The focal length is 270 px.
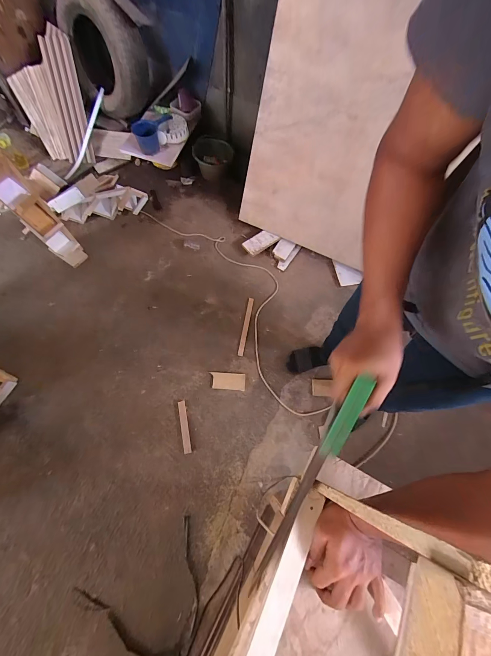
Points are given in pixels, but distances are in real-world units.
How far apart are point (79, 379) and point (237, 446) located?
868 mm

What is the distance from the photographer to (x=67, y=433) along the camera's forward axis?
4.170ft

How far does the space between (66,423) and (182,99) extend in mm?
1832

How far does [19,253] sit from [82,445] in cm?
114.7

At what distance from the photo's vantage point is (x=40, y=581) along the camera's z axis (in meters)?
1.071

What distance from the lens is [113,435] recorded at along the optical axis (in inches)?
49.69

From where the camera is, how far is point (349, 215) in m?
1.402

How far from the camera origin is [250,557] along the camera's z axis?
99.0 centimetres

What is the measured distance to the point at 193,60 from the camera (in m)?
1.526

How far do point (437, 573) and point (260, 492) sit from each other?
119.5 centimetres

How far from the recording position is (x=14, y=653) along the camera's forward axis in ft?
3.268

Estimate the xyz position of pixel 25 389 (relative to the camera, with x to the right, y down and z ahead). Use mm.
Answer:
(-1067, 300, 1299)

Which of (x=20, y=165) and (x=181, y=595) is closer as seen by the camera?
(x=181, y=595)

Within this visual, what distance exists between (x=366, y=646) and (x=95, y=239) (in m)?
1.857

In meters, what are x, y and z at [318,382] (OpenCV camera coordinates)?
(0.370, 0.274, 1.361)

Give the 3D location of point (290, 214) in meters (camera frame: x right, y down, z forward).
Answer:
(0.245, -0.617, 1.462)

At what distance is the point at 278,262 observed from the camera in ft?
5.186

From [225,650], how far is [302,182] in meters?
1.718

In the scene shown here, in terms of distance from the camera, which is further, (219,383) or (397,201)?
(219,383)

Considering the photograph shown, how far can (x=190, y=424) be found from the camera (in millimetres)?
1263

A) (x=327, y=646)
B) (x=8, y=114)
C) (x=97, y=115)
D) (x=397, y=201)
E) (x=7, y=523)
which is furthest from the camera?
(x=8, y=114)

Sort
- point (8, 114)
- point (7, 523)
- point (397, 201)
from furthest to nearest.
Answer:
point (8, 114) > point (7, 523) > point (397, 201)
